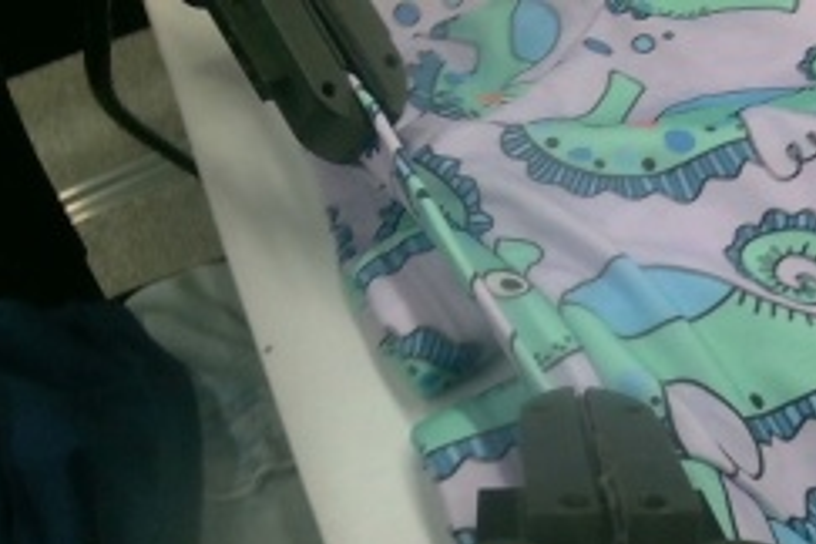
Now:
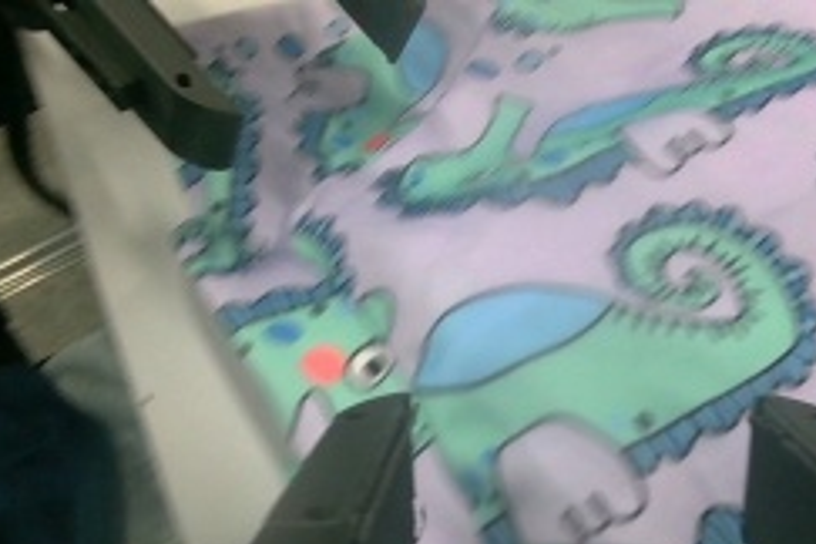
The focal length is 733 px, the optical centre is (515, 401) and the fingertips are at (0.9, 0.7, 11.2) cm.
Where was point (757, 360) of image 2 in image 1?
out of view
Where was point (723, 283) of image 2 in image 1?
out of view
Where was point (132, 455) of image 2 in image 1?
[210, 398]
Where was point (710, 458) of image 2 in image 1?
[815, 442]
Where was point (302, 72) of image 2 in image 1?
[418, 38]
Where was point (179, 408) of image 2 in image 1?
[295, 360]
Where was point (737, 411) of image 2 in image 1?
out of view
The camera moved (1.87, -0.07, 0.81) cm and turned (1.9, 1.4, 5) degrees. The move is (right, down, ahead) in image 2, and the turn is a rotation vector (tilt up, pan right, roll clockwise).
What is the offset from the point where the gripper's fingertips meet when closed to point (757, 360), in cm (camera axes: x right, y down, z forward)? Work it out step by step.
Same point in image 1: out of view, so can't triangulate
Estimated depth ≈ 13.4 cm
Right of the camera = (x − centre x) × depth ÷ focal length = (757 − 515) × 13.4 ÷ 733 = 4.4 cm
Down from the camera = (y − centre y) × depth ÷ focal length = (360 − 401) × 13.4 ÷ 733 = -0.7 cm
From the fingertips = (right, down, depth) − fingertips = (4.4, -0.7, 13.4) − (0.9, 0.7, 11.2) = (3.5, -1.4, 2.2) cm
Would closing now pinch that exact spot? no
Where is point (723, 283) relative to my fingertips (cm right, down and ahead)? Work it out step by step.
Same point in image 1: out of view, so can't triangulate
Estimated depth ≈ 14.2 cm
Right of the camera = (x − centre x) × depth ÷ focal length = (723 − 515) × 14.2 ÷ 733 = 4.0 cm
Down from the camera = (y − centre y) × depth ÷ focal length = (283 − 401) × 14.2 ÷ 733 = -2.3 cm
From the fingertips = (right, down, depth) − fingertips = (4.0, -2.3, 14.2) − (0.9, 0.7, 11.2) = (3.1, -3.0, 3.0) cm
Would closing now pinch that exact spot? no
